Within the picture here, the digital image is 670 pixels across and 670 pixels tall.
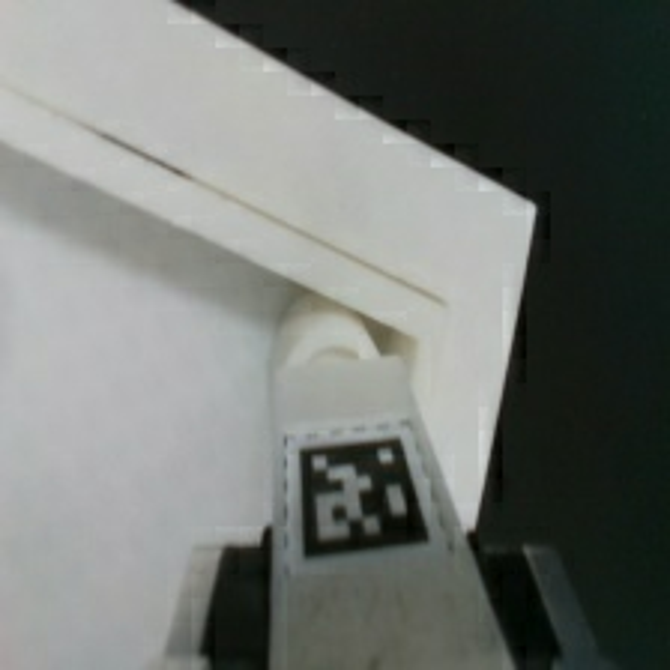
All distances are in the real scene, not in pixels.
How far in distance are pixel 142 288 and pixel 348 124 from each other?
0.068 m

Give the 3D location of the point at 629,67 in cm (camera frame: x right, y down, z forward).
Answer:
(9.4, -4.8, 15.4)

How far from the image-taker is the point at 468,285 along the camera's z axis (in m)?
0.126

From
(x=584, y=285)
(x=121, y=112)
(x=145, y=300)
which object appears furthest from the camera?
(x=584, y=285)

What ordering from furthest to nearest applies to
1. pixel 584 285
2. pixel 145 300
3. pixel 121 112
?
pixel 584 285 → pixel 145 300 → pixel 121 112

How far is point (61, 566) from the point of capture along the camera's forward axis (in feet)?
0.483

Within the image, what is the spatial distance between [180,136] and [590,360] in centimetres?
14.1

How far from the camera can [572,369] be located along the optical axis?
0.544ft

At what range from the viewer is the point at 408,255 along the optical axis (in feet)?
0.401

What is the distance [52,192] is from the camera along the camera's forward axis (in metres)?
0.132

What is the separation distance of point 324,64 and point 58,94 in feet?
0.226

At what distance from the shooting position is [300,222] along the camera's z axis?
117 millimetres

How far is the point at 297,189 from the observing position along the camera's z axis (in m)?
0.116

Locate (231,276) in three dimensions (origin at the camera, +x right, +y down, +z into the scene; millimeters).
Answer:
(-33, -9, 143)

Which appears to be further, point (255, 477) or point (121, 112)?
point (255, 477)

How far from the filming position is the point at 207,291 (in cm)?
14.2

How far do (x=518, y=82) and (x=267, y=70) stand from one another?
8.3cm

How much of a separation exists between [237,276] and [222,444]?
0.031 m

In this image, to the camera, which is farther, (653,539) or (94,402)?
(653,539)

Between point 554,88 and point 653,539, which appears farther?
point 653,539

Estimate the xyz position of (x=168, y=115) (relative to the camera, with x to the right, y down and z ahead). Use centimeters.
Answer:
(-4.0, -2.8, 11.0)

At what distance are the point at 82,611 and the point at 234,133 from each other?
0.336ft

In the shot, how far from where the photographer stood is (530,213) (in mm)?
126
